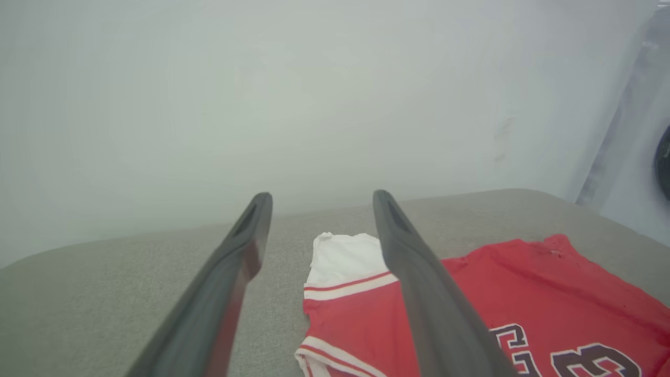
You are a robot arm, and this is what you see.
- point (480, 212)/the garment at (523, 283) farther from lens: Point (480, 212).
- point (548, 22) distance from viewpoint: 66.7 cm.
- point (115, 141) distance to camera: 50.1 cm.
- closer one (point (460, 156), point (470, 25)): Point (470, 25).
